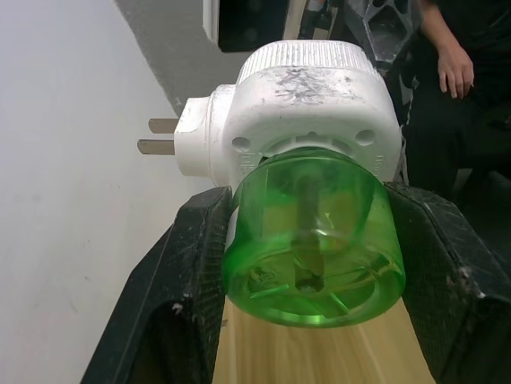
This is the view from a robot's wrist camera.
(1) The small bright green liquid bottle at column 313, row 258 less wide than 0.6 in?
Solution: no
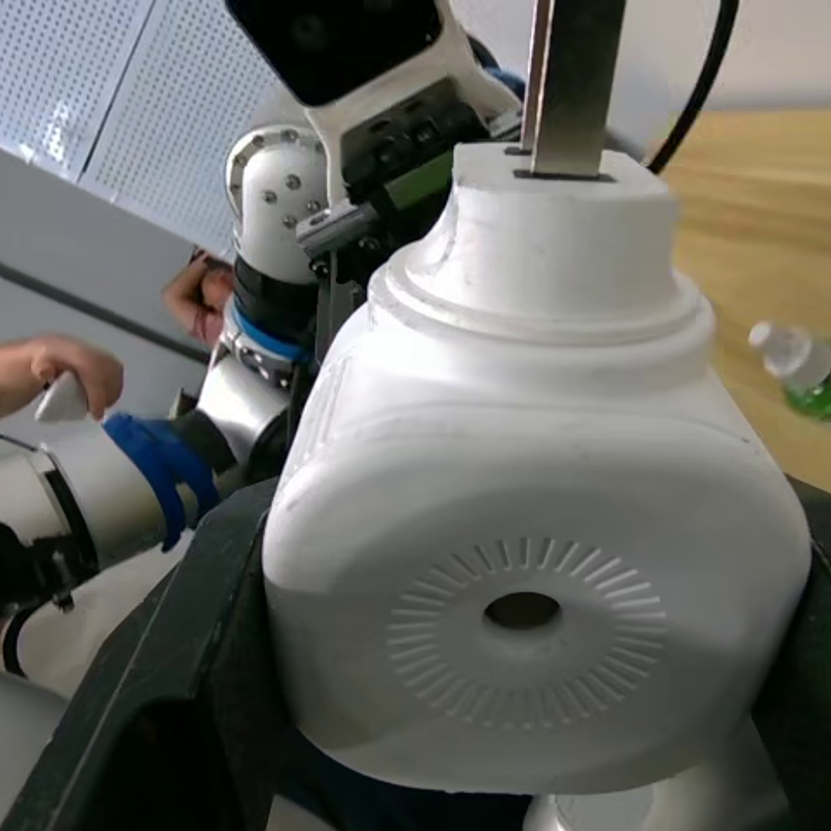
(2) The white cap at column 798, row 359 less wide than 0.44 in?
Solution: no
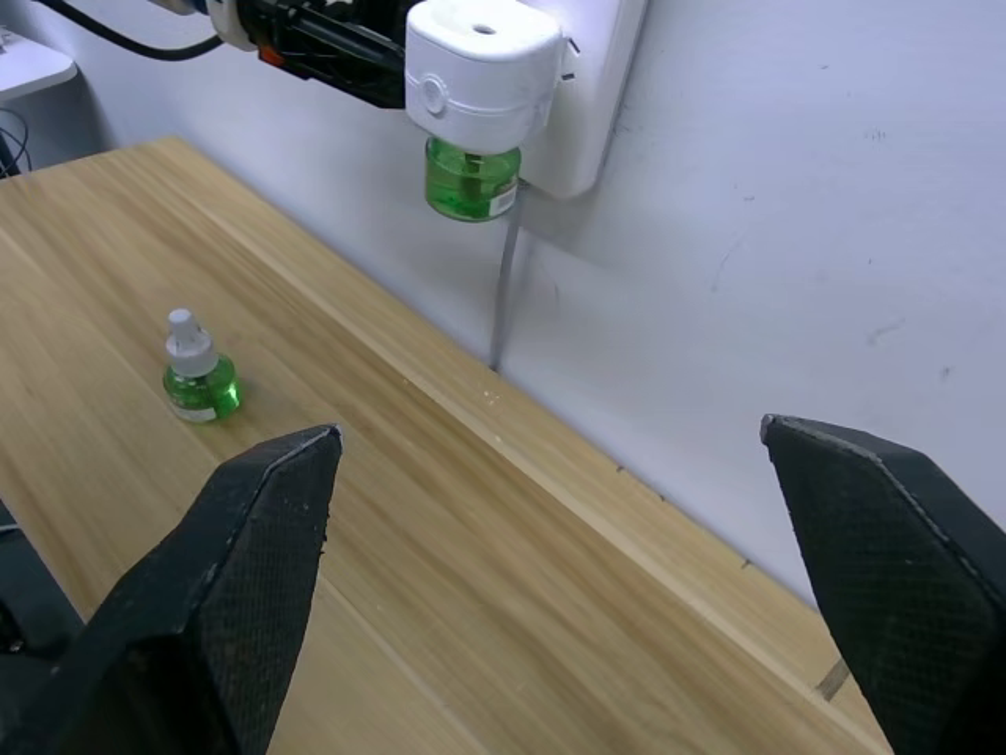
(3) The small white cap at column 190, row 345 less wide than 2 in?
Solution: yes
